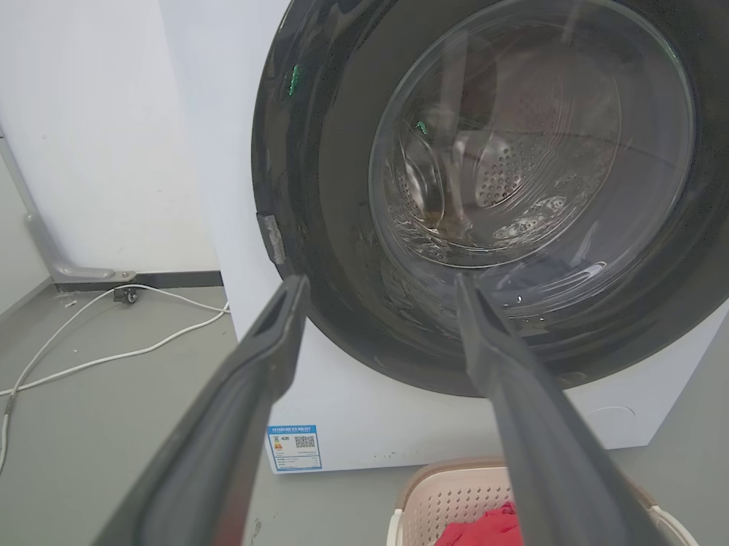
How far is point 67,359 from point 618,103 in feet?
3.770

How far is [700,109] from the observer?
288 millimetres

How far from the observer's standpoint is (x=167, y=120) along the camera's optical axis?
87.5 cm

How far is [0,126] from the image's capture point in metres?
0.876

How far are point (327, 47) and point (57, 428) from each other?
33.69 inches

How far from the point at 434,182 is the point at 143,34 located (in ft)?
2.540

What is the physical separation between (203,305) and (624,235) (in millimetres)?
1004

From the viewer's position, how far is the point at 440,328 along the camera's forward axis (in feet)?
1.335

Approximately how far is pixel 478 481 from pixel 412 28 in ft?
1.647

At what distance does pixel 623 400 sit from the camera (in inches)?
20.37

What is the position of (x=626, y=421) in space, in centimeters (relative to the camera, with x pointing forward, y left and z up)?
(54.5, -40.4, -23.1)

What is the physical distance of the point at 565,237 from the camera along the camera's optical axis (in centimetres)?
42.1

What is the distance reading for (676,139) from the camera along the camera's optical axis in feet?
1.031

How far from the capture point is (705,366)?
0.748m

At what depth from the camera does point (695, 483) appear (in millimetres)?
546

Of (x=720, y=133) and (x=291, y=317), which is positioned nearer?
(x=291, y=317)

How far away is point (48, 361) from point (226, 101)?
915 mm

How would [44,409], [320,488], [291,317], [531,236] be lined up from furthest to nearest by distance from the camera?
[44,409]
[320,488]
[531,236]
[291,317]

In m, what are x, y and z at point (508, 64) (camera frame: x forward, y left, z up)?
(0.318, -0.129, 0.188)

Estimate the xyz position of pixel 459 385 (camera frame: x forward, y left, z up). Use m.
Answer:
(0.432, -0.111, -0.132)

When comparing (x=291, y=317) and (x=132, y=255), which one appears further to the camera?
(x=132, y=255)

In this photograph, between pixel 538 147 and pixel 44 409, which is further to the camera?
pixel 44 409

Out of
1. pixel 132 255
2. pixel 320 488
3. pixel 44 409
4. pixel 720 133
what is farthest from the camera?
pixel 132 255
